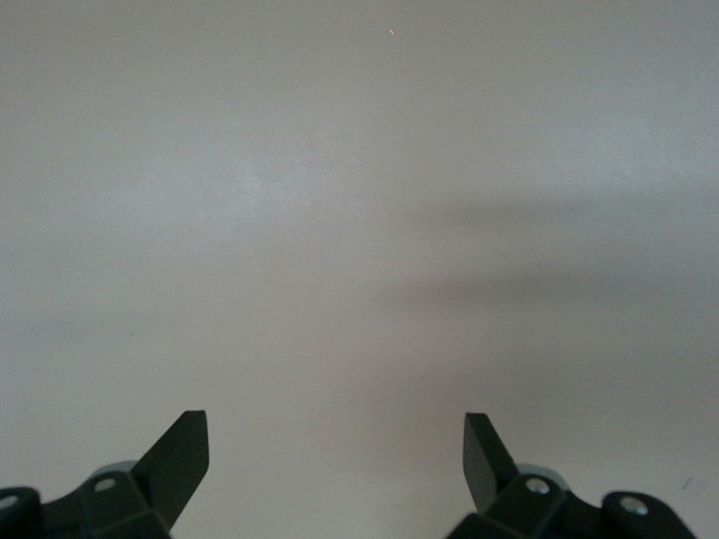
Operator: From where this photo was taken, how far away is the point at (154, 354)? (Unit: millimetres) Just the number.
Robot: 567
Operator: From where this photo was taken, how far away is the point at (171, 454)? (Unit: millimetres) Just the number.
Robot: 119
Operator: From where this photo was taken, how far away is the point at (311, 385)? (Unit: millimetres) Just the number.
Robot: 565
